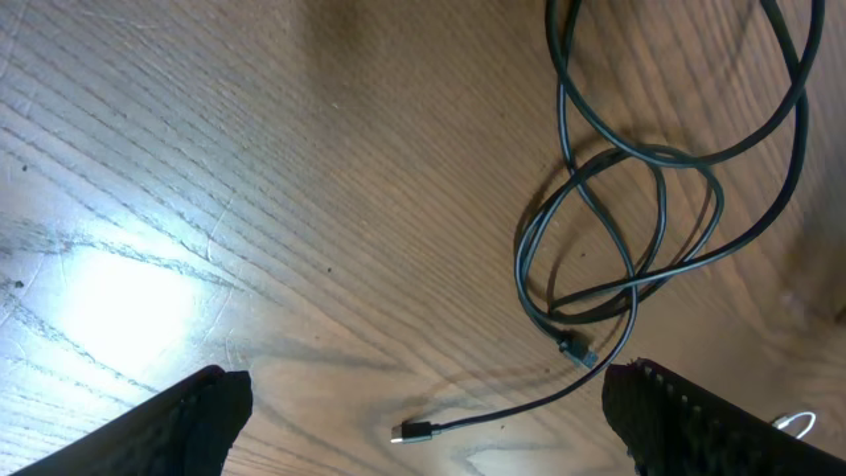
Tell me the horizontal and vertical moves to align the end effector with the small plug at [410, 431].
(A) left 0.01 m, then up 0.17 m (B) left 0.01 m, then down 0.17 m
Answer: B
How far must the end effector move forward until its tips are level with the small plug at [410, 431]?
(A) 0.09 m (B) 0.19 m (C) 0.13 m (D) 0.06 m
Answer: C
